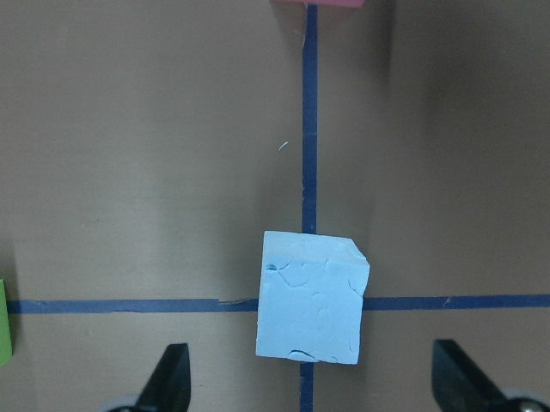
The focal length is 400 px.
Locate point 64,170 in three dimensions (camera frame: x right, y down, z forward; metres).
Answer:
(-0.143, -0.025, 0.267)

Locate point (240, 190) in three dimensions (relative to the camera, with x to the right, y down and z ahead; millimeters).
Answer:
(-25, -11, 272)

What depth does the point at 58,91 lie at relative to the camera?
0.258m

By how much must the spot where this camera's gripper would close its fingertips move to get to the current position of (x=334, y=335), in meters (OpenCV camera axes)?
(0.020, 0.015, 0.065)

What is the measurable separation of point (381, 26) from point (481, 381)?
217 millimetres

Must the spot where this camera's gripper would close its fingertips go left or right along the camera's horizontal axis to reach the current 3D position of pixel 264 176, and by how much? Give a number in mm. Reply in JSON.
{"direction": "left", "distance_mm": 21}

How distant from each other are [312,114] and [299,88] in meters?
0.019

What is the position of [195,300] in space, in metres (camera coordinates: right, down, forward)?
(-0.059, 0.067, 0.286)

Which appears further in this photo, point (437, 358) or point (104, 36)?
point (104, 36)

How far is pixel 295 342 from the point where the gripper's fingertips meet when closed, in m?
0.069

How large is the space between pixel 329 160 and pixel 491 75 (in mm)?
118

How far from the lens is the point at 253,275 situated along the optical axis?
11.13 inches

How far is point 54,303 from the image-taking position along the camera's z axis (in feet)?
0.933

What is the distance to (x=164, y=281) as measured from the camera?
28.3 cm

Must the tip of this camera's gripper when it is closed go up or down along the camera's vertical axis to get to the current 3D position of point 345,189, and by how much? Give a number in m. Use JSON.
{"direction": "up", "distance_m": 0.070}

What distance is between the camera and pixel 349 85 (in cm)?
26.0

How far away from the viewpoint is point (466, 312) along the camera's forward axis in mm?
290

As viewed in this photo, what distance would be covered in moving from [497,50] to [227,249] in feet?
0.727

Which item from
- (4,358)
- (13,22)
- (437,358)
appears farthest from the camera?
(4,358)

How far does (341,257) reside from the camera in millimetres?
229

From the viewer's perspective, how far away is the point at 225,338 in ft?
0.956

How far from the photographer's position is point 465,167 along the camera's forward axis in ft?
0.887

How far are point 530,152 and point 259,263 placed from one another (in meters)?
0.200

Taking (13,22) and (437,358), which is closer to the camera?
(437,358)

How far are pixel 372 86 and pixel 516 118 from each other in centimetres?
10.0

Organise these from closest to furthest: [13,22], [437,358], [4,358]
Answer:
[437,358] < [13,22] < [4,358]

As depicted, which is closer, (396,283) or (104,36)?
(104,36)
